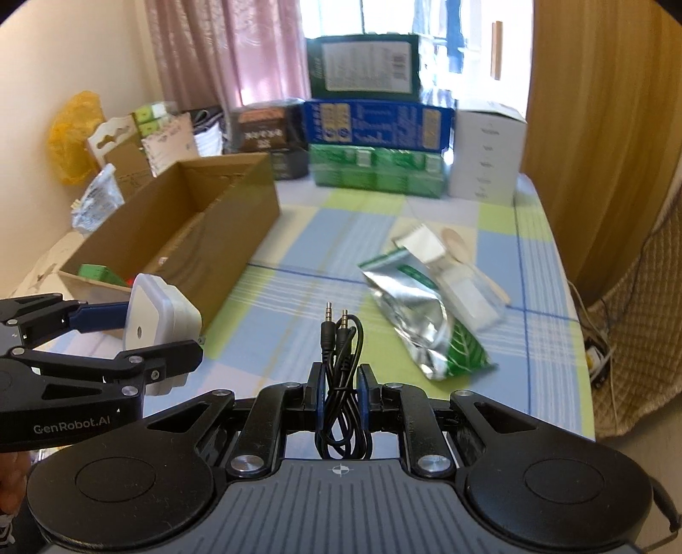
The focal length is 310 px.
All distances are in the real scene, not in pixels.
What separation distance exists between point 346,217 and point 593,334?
75.3cm

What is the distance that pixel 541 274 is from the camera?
423 millimetres

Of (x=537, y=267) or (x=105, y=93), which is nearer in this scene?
(x=537, y=267)

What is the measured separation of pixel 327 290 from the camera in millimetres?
438

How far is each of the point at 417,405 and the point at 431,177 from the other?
54.7cm

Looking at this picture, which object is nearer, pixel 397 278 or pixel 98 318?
pixel 98 318

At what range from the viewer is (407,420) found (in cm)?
7.4

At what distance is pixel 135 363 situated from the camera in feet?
0.38

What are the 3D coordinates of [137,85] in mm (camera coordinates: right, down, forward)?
(-1342, -1385, 1437)

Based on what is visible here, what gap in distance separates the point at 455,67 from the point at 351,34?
5.547ft

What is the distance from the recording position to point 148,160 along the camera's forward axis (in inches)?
40.60

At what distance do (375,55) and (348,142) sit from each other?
181mm

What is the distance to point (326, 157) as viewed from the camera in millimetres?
586

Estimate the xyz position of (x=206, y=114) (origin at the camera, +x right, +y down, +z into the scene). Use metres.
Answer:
(-0.708, -0.949, 1.376)

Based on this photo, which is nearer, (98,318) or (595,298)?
(98,318)

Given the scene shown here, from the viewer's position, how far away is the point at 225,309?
0.43m

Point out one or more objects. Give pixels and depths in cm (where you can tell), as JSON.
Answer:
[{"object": "coiled black audio cable", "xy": [341, 362]}, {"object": "cardboard box", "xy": [221, 221], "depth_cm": 39.6}, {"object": "wooden spoon", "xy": [458, 246], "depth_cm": 46.6}, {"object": "checked tablecloth", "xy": [299, 264], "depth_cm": 48.1}]

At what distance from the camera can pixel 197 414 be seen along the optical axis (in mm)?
78
